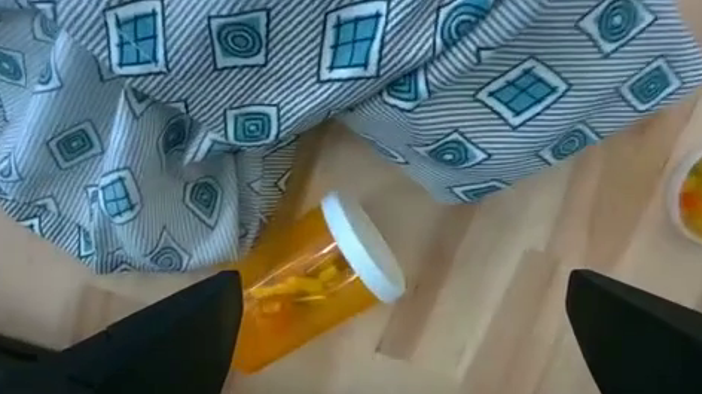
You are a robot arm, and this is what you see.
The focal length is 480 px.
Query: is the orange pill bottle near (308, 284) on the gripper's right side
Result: No
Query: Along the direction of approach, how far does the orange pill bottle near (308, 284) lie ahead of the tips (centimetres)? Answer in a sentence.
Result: In the pointing direction, the distance still to close between the jaws and the orange pill bottle near (308, 284) is 5 cm.
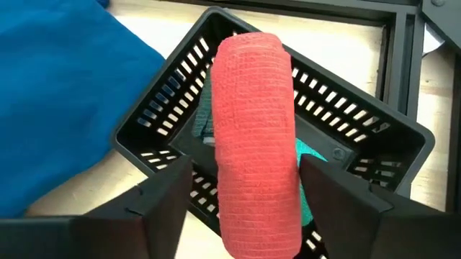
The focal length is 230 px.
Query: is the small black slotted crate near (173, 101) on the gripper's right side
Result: No
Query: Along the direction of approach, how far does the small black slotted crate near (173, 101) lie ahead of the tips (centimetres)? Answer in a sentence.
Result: In the pointing direction, the distance still to close between the jaws and the small black slotted crate near (173, 101) is 7 cm.
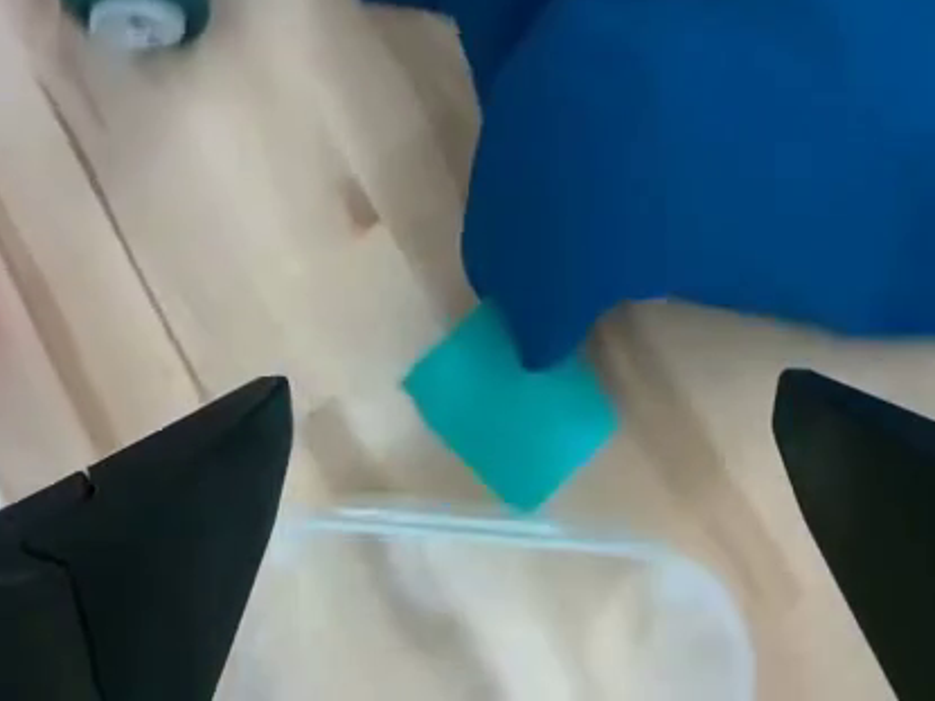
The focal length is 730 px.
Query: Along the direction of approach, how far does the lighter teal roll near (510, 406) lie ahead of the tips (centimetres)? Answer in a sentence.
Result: In the pointing direction, the distance still to close between the jaws and the lighter teal roll near (510, 406) is 8 cm.
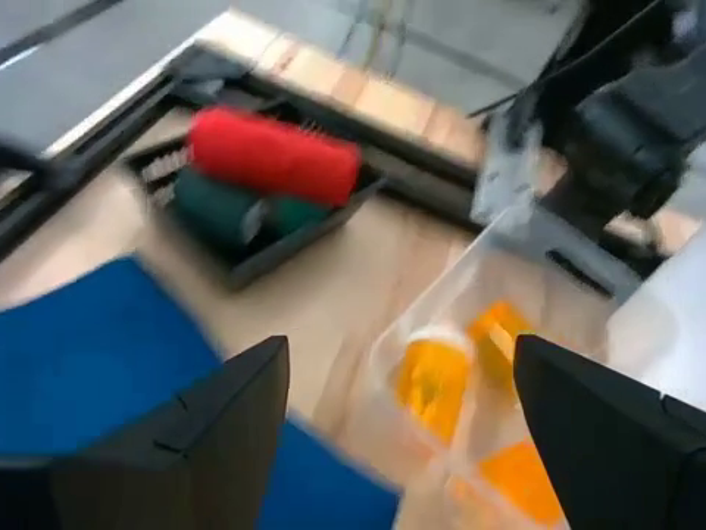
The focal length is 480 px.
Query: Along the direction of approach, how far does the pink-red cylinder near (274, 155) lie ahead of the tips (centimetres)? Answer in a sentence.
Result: In the pointing direction, the distance still to close between the jaws and the pink-red cylinder near (274, 155) is 21 cm.
